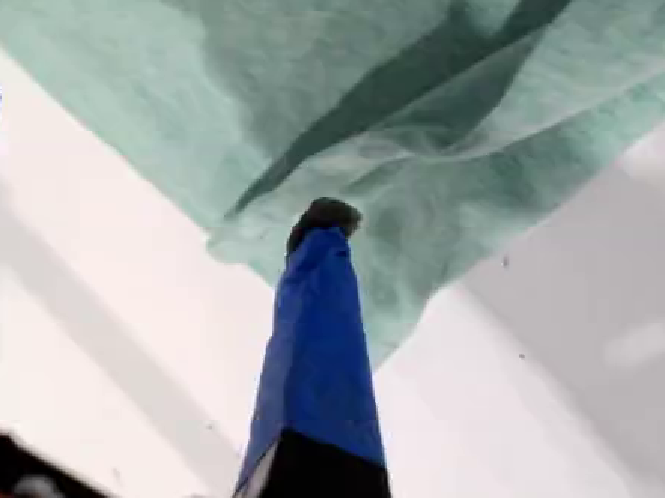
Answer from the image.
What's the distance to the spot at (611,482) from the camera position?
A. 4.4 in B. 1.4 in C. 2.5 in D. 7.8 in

D

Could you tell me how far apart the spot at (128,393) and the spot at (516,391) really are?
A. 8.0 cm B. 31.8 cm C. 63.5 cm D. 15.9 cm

D

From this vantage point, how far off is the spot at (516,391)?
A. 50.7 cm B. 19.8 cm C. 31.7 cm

B

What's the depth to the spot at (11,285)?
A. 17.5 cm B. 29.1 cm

B

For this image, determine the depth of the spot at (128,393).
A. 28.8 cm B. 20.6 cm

A

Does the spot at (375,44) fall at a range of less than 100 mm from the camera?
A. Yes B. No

B

